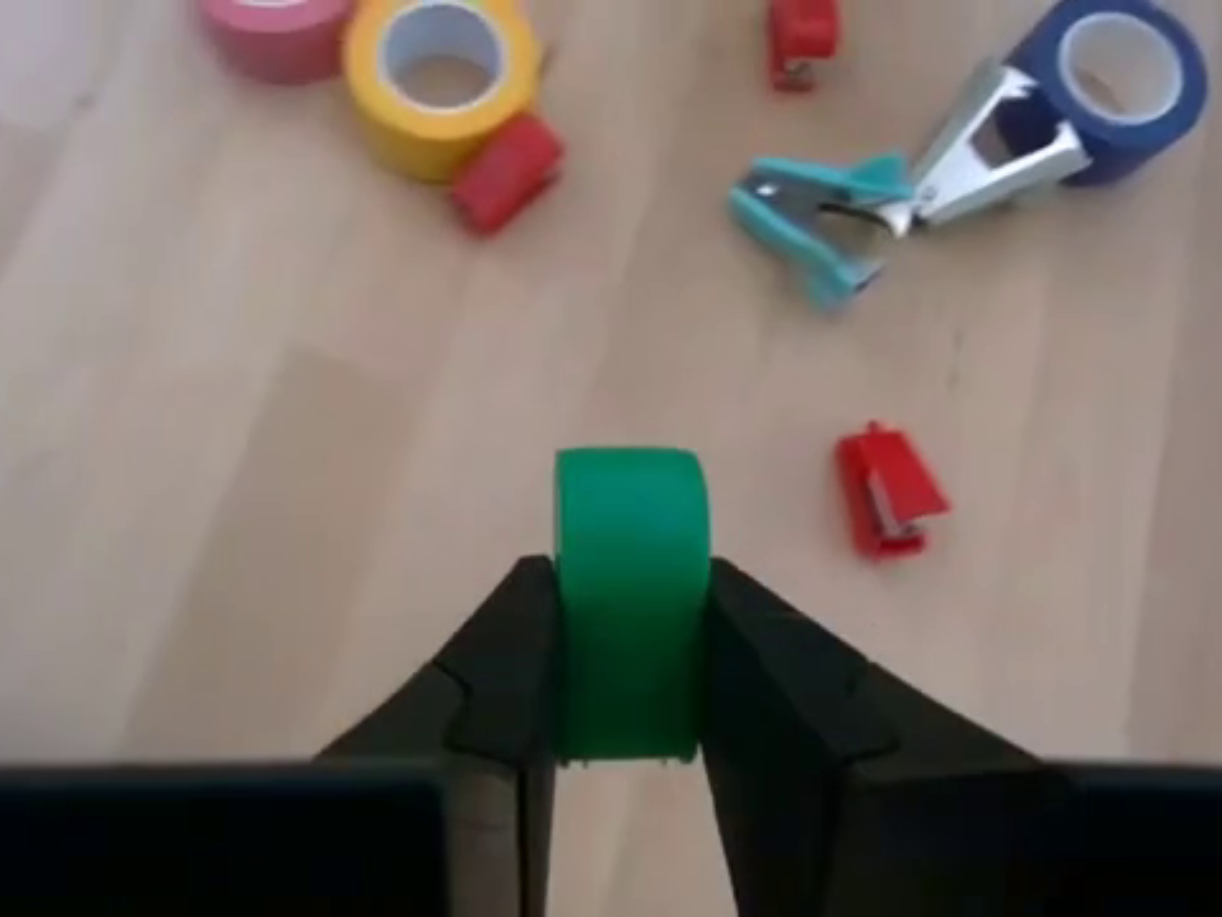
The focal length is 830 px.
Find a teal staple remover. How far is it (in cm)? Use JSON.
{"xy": [785, 192], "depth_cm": 26.9}
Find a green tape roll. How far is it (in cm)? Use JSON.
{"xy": [632, 492], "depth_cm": 9.5}
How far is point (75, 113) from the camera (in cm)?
27.1
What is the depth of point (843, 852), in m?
0.061
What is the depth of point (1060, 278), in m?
0.283
